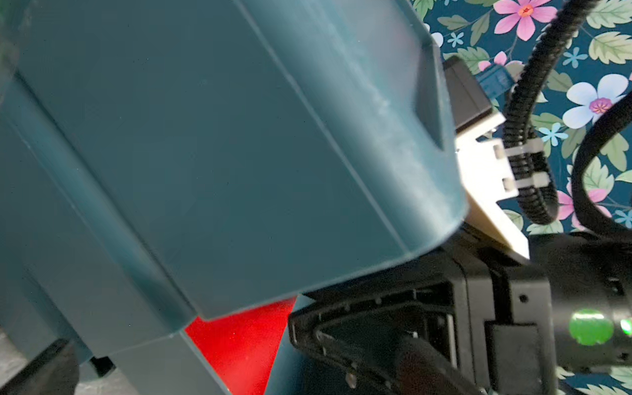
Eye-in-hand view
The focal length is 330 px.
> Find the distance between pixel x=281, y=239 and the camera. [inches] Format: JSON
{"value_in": 3.0}
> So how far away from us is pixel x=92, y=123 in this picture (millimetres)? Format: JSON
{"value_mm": 74}
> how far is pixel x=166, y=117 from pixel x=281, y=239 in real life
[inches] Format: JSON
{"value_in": 1.4}
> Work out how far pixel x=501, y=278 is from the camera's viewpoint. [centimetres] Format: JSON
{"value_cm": 15.6}
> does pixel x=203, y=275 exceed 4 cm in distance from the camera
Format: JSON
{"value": true}
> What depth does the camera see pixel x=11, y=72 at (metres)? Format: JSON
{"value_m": 0.073}
